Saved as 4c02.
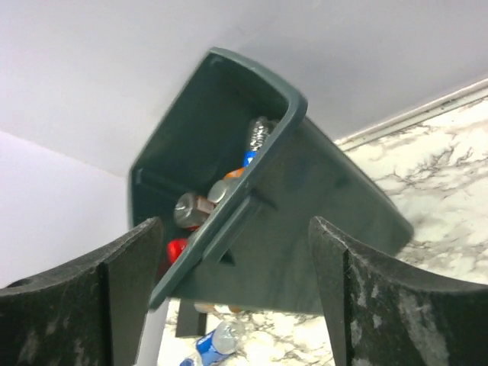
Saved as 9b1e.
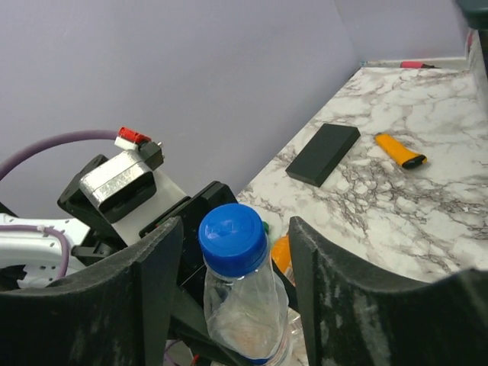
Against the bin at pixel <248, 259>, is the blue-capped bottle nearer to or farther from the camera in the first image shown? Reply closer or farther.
Farther.

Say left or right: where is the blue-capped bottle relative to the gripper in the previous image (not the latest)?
Right.

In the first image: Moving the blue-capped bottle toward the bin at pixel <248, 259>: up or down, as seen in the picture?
Down.

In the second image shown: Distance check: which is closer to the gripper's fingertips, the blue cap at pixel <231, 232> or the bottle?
The blue cap.

